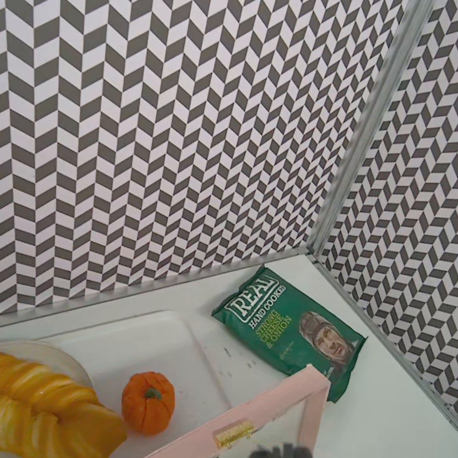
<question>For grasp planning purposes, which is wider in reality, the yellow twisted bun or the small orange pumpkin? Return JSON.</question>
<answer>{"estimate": "yellow twisted bun"}</answer>
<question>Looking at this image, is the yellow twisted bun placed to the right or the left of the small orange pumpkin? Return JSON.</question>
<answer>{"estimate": "left"}</answer>
